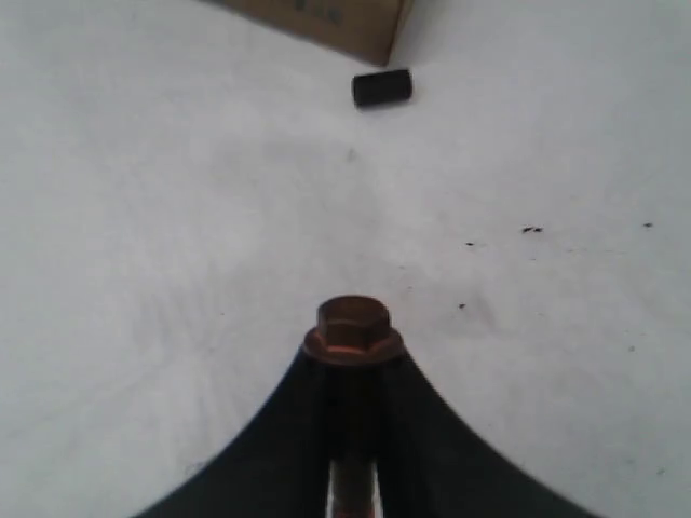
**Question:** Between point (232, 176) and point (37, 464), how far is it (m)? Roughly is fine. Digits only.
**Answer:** 0.17

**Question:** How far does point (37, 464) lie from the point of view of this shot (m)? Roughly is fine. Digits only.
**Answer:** 0.25

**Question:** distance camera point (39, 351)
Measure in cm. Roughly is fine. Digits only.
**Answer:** 27

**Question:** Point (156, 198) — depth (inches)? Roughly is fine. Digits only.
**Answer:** 12

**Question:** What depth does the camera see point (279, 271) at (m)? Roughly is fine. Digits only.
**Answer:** 0.29

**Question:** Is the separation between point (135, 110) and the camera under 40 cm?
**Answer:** yes

